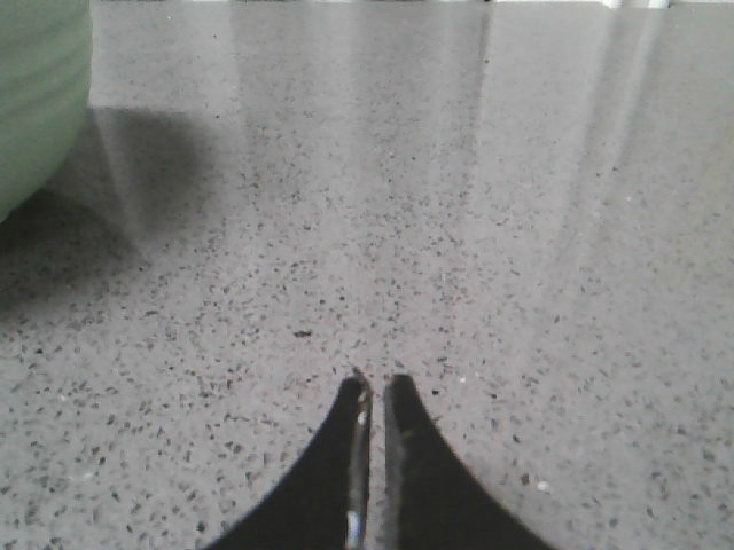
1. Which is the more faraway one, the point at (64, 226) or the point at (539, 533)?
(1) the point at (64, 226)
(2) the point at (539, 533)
1
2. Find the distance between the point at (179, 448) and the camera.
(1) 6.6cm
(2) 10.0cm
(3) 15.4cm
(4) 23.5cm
3
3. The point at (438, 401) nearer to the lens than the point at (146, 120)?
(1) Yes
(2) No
1
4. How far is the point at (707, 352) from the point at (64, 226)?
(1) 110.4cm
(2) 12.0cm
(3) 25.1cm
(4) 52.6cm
3
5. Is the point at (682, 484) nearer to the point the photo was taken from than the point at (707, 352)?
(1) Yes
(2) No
1
